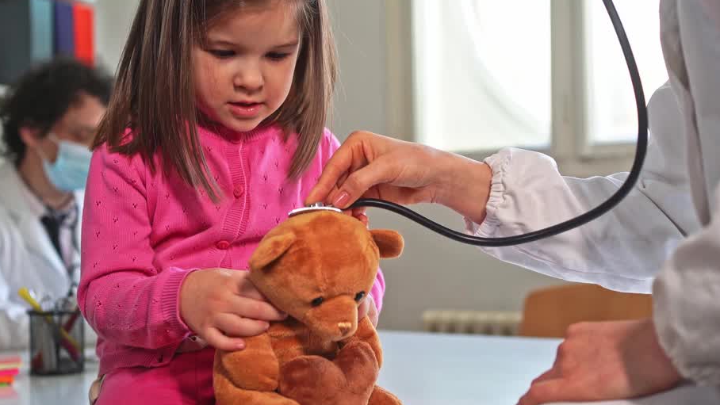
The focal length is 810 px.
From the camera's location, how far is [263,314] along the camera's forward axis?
0.74m

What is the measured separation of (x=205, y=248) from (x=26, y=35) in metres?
2.34

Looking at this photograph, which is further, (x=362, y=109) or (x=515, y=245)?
(x=362, y=109)

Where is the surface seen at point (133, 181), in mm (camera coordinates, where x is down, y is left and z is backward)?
(-23, 256, -921)

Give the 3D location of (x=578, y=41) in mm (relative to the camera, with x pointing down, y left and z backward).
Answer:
(-545, -740, -2712)

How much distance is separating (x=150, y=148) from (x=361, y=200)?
0.89 feet

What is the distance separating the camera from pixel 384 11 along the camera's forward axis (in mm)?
3111

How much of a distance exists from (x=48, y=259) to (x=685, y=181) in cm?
191

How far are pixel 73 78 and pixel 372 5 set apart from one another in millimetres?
1231

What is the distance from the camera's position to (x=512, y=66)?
3.03 m

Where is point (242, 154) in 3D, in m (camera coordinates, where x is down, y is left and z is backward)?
(-0.06, 0.14, -0.99)

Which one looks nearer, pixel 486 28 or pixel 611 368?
pixel 611 368

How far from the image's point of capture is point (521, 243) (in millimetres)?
853

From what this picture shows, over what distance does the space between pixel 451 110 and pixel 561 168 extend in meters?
0.54

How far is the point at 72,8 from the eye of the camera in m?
3.14

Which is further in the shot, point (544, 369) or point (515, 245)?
point (544, 369)

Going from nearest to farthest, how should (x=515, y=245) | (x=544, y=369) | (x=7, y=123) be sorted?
(x=515, y=245) → (x=544, y=369) → (x=7, y=123)

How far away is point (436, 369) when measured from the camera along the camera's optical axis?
1.40 m

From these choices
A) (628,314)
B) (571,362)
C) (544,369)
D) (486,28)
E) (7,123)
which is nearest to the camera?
(571,362)

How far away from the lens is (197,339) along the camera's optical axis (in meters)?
0.90

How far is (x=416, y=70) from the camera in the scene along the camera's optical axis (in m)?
3.05

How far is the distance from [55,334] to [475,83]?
2041 millimetres

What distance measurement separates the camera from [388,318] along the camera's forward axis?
10.2ft
